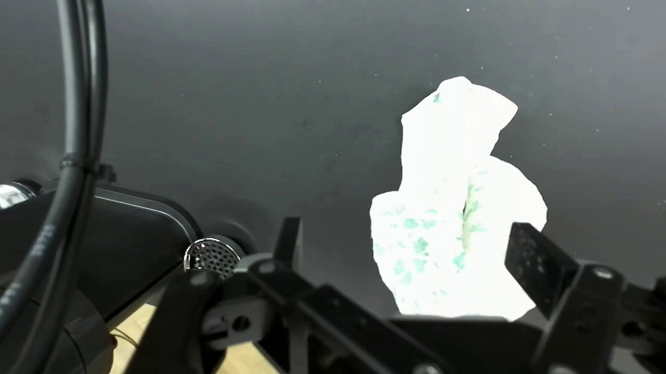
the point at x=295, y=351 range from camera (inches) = 3.9
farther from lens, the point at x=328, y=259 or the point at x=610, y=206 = point at x=328, y=259
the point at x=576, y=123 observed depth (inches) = 15.7
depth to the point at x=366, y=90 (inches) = 17.1
